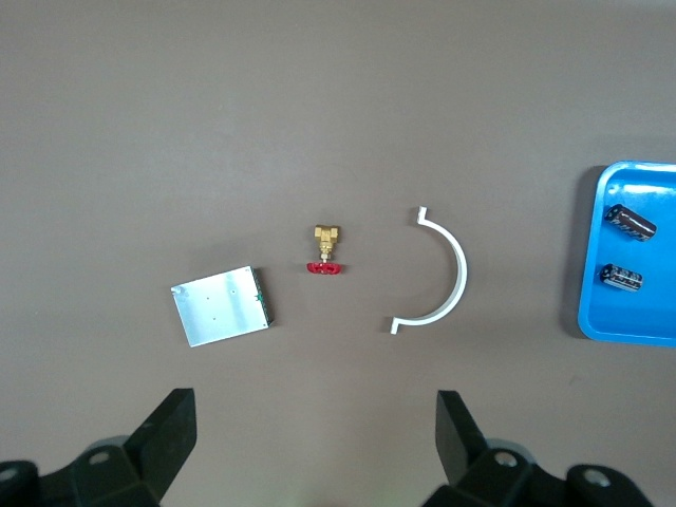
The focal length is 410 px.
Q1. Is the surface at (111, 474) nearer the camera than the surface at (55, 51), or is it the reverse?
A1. the surface at (111, 474)

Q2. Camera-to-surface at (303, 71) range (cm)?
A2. 61.4cm

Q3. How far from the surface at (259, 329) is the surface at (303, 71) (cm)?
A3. 39.6cm

